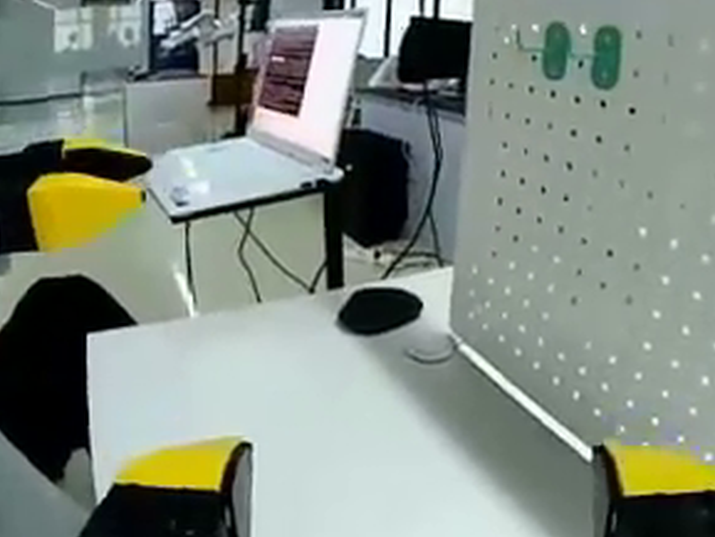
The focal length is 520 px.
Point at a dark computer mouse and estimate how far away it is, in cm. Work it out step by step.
Pixel: (379, 310)
Endpoints: (340, 311), (419, 311)
Span in pixels = 419 - 340 = 79 px
Actual span ≈ 9.2 cm
Distance from the camera = focal length · actual span / span in pixels = 520 · 9.2 / 79 = 60.6 cm
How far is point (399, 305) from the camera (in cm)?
61.2
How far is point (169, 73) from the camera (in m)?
4.06
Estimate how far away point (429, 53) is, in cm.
286.0
